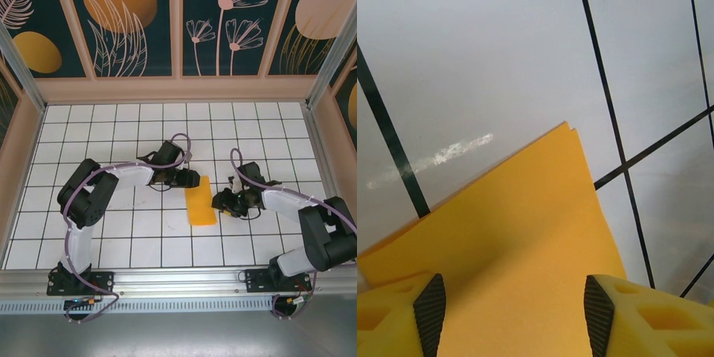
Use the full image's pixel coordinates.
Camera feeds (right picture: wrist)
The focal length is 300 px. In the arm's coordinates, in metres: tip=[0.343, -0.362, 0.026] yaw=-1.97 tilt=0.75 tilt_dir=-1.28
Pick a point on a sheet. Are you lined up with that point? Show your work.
Sheet: at (526, 253)
Spot straight below the gripper: (490, 274)
Gap right in the picture ~ 0.016 m
Gap up in the picture ~ 0.006 m
Picture right, in the arm's axes = (cos(yaw), sin(yaw)) = (cos(-1.97), sin(-1.97)) = (-0.389, -0.921)
Picture up, in the arm's axes = (-sin(yaw), cos(yaw)) = (0.921, -0.389)
Move = gap right * picture right + gap up * picture up = 0.016 * (-0.389, -0.921) + 0.006 * (0.921, -0.389) = (-0.001, -0.017) m
Target = tip + move = (0.343, -0.362) + (-0.001, -0.017) = (0.342, -0.379) m
Length of the move = sqrt((-0.001)**2 + (-0.017)**2) = 0.017 m
Lined up (within 0.02 m)? 0.017 < 0.02, so yes
